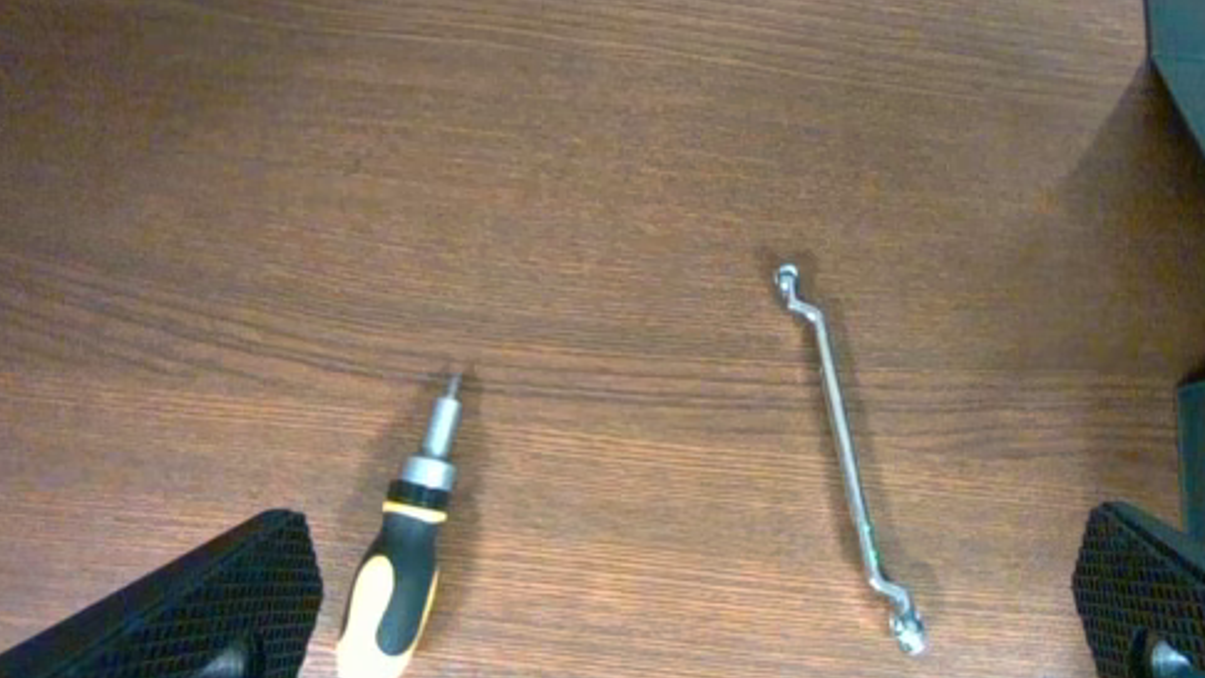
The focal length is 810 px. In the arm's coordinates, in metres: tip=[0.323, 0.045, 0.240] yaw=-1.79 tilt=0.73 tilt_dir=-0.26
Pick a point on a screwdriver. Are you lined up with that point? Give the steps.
Screwdriver: at (393, 582)
Going straight down, the gripper lands at: (676, 508)
Gap right in the image ≈ -0.104 m
Gap up in the image ≈ -0.027 m
Image right, in the arm's axes = (cos(yaw), sin(yaw)) = (cos(-1.79), sin(-1.79)) = (-0.217, -0.976)
Image up, in the arm's axes = (-sin(yaw), cos(yaw)) = (0.976, -0.217)
Move = gap right × image right + gap up × image up = -0.104 × (-0.217, -0.976) + (-0.027) × (0.976, -0.217) = (-0.004, 0.107) m
New position = tip + move = (0.323, 0.045) + (-0.004, 0.107) = (0.319, 0.152) m
Length of the move = √((-0.004)² + 0.107²) = 0.107 m
Lined up (within 0.02 m)? 0.107 ≥ 0.02, so no
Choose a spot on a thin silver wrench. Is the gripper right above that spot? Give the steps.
Thin silver wrench: at (908, 627)
Going straight down, the gripper lands at: (676, 508)
Gap right in the image ≈ 0.092 m
Gap up in the image ≈ -0.044 m
Image right, in the arm's axes = (cos(yaw), sin(yaw)) = (cos(-1.79), sin(-1.79)) = (-0.217, -0.976)
Image up, in the arm's axes = (-sin(yaw), cos(yaw)) = (0.976, -0.217)
Move = gap right × image right + gap up × image up = 0.092 × (-0.217, -0.976) + (-0.044) × (0.976, -0.217) = (-0.063, -0.080) m
New position = tip + move = (0.323, 0.045) + (-0.063, -0.080) = (0.260, -0.035) m
Length of the move = √((-0.063)² + (-0.080)²) = 0.102 m
Lined up (within 0.02 m)? 0.102 ≥ 0.02, so no
